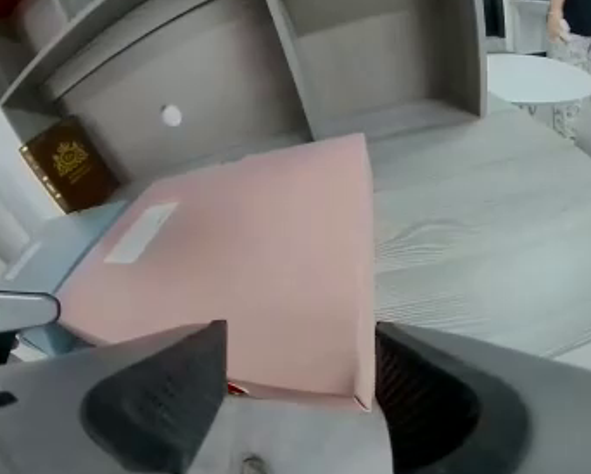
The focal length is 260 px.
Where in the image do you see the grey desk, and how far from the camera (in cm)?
(533, 234), 17.1 cm

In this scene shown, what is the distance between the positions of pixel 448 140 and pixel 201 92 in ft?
1.468

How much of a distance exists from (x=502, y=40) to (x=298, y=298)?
371.8 cm

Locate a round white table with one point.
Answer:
(540, 80)

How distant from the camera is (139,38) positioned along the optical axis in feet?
1.214

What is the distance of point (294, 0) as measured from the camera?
0.319 m

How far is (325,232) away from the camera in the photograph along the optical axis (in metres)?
0.142

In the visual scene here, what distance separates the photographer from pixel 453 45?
303 millimetres

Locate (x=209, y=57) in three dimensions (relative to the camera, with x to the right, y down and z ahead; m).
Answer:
(-0.161, -0.322, 0.399)

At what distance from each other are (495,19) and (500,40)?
0.823 ft

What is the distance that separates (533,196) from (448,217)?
9.1cm

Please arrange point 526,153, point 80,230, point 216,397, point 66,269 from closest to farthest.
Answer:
point 216,397 < point 526,153 < point 66,269 < point 80,230

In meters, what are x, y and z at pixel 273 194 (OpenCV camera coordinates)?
(-0.015, -0.029, 0.177)

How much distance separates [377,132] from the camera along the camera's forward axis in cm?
36.9

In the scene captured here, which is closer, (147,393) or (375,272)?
(147,393)

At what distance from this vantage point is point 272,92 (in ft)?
1.448

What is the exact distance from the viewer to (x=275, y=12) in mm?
249

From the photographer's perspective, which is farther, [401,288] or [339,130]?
[339,130]

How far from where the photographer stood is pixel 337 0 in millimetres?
314
